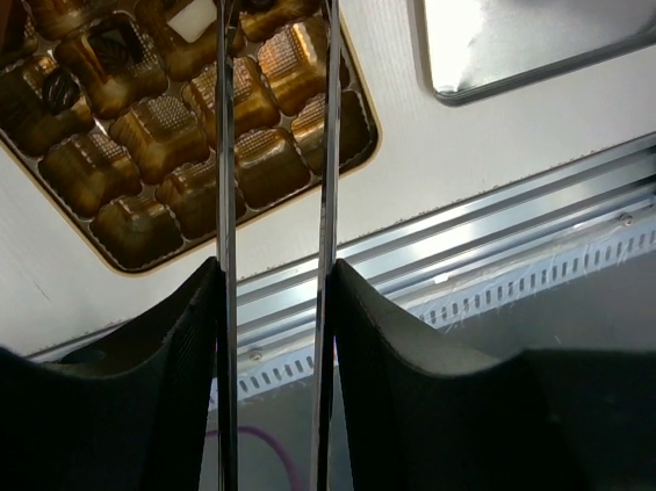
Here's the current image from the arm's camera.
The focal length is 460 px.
* **the chocolate at (60, 93) horizontal side vs hand:** left
* **gripper advance to level with the chocolate at (60, 93):** 5.0 in
